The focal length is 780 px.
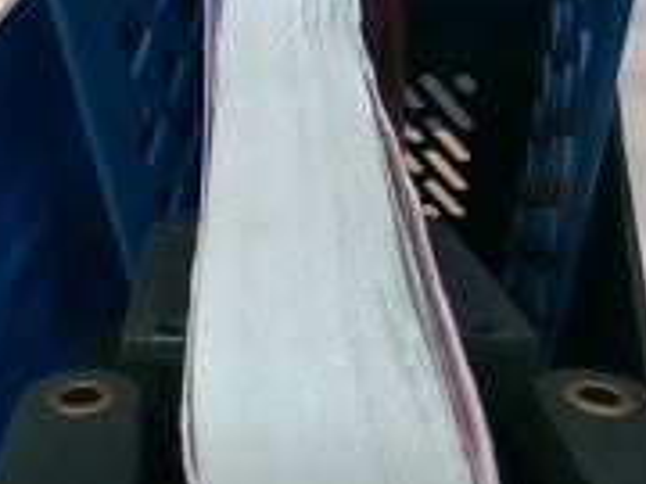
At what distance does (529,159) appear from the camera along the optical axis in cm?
22.7

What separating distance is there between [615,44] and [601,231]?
0.139ft

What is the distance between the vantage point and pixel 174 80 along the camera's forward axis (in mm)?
169

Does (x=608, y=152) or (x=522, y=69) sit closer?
(x=608, y=152)

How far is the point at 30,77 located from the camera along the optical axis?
0.482 ft

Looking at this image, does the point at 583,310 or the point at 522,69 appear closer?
the point at 583,310

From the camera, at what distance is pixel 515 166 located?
279mm

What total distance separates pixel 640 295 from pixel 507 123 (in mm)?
142

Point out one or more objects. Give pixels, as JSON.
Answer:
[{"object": "book", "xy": [328, 385]}]

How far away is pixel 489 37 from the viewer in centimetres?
23.1

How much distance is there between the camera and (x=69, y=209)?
0.18 metres

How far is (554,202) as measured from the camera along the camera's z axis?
0.16m

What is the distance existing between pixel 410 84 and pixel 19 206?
0.450ft

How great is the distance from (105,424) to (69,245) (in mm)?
132

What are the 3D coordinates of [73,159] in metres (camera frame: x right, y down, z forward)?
(-0.059, -0.019, 0.177)

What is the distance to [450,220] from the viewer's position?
1.048ft

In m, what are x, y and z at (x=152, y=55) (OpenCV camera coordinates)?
(-0.035, -0.038, 0.156)
